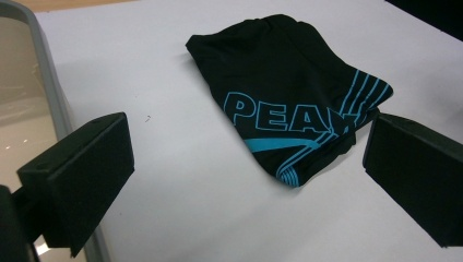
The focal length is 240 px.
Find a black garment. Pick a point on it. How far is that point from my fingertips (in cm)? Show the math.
Where the fingertips would meet: at (242, 120), depth ≈ 10.8 cm
Black garment: at (296, 99), depth ≈ 25.0 cm
Ahead = object depth - fingertip depth = 25.0 - 10.8 = 14.2 cm
Right of the fingertips ≈ 6.4 cm
Down from the fingertips ≈ -2.8 cm
Distance = sqrt(ahead^2 + right^2 + down^2) = sqrt(14.2^2 + 6.4^2 + (-2.8)^2) = 15.8 cm
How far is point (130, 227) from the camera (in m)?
0.169
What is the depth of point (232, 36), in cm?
28.4
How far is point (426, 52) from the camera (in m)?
0.398
